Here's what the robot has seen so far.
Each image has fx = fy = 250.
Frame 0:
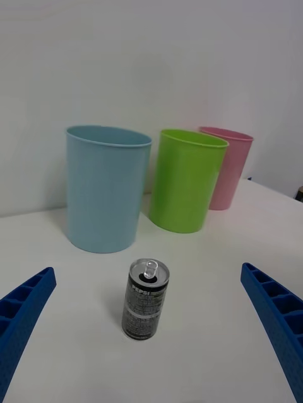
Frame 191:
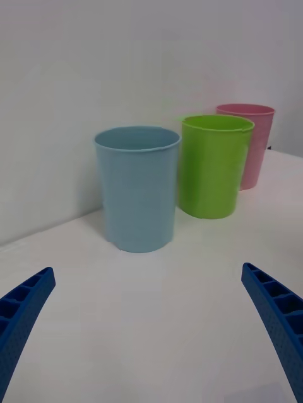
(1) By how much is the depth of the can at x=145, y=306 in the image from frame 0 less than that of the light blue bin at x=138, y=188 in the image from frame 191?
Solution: 12.1 cm
